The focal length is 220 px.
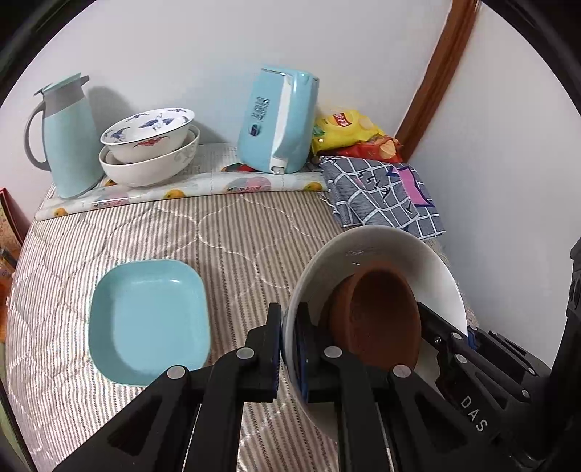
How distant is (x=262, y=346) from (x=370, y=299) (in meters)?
0.08

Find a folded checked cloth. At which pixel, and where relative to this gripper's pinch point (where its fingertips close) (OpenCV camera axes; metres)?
(381, 196), offset (0.184, -0.144, 0.266)

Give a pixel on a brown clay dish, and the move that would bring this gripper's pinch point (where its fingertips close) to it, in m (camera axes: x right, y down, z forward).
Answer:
(377,320), offset (0.058, 0.008, 0.000)

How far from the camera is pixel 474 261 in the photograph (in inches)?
17.18

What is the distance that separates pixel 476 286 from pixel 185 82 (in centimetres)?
84.3

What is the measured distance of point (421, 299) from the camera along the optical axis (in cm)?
13.8

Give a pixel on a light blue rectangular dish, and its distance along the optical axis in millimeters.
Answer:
(149,320), 212 millimeters

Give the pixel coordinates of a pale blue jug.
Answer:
(63, 142)

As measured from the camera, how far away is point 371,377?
0.07 m

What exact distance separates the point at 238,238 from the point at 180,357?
0.18 metres

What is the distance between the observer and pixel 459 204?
0.47 m

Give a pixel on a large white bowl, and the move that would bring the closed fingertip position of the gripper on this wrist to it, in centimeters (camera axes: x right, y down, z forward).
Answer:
[384, 247], offset (6.2, -3.8, 0.1)

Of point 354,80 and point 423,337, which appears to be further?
point 354,80

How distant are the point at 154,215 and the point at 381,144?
0.47 m

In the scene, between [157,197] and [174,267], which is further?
[157,197]

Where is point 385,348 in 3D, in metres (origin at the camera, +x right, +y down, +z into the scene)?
(0.061, 0.060, 0.121)

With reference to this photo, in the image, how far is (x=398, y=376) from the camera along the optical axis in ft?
0.21

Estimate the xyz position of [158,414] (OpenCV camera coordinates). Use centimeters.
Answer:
(-3.8, 4.7, 4.4)

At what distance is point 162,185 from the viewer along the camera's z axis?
32.4 cm

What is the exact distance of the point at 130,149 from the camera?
9.78 inches

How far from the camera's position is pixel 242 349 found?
0.258 feet

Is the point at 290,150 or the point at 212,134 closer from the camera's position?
the point at 290,150

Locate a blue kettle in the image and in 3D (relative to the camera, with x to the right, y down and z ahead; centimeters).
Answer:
(277, 123), at (-1.5, -21.2, 32.3)
